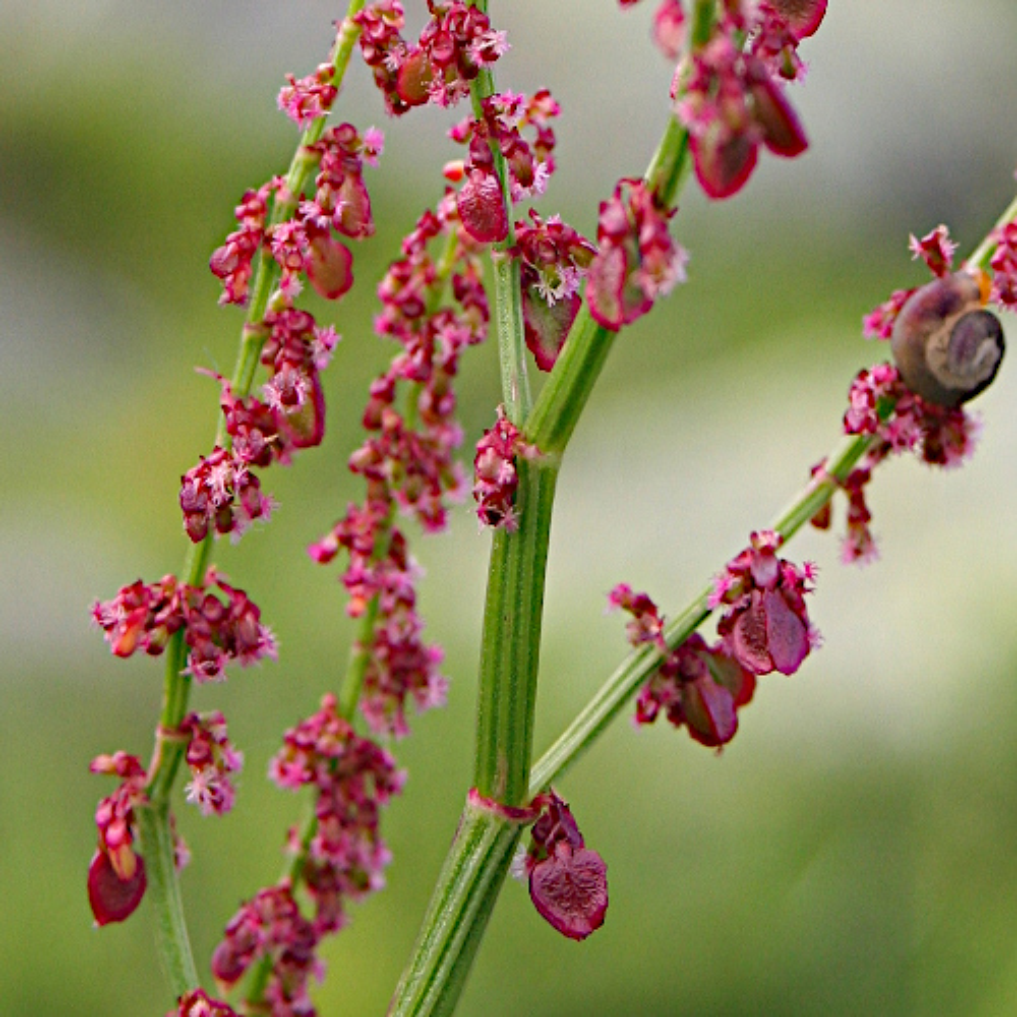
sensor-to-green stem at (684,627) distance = 103 millimetres
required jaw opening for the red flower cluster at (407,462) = 5 millimetres
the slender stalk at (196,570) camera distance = 105 millimetres
